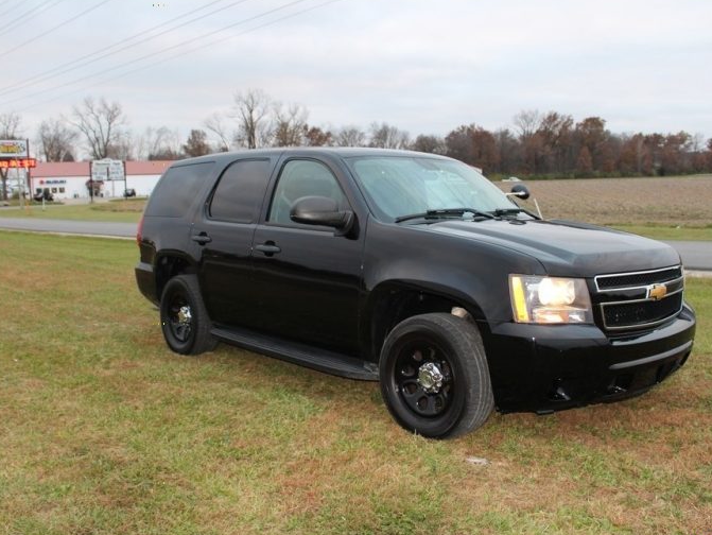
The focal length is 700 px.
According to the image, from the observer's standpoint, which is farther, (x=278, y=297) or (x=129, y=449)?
(x=278, y=297)

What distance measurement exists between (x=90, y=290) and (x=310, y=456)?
753 centimetres

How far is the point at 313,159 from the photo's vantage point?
5167 millimetres

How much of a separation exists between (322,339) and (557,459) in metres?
1.77

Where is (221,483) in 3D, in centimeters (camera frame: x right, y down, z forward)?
(-69, 110, 358)

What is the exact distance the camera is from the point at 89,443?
4162 millimetres

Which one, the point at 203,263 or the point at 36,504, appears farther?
the point at 203,263

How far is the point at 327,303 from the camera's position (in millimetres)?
4737

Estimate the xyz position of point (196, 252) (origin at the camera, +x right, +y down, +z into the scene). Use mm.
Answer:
(-1351, -131, 5952)

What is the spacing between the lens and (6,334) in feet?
23.9

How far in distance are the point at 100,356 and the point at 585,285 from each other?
4.40m

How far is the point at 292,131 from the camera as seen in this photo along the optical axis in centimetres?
6011

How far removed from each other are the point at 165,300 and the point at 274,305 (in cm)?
168

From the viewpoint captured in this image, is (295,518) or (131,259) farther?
(131,259)

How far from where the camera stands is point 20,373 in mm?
5741

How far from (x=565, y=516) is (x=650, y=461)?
0.88 meters

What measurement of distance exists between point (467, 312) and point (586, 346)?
757 mm

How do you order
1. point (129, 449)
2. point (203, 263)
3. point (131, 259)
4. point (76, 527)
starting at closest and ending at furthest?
point (76, 527) → point (129, 449) → point (203, 263) → point (131, 259)

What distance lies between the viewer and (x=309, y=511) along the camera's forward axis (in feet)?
10.8

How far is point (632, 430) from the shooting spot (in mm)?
4295

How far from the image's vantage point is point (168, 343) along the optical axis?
255 inches

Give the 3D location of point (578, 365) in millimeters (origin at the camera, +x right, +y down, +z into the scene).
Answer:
(1196, 527, 3733)

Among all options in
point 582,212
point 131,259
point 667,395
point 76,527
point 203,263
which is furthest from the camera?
point 582,212
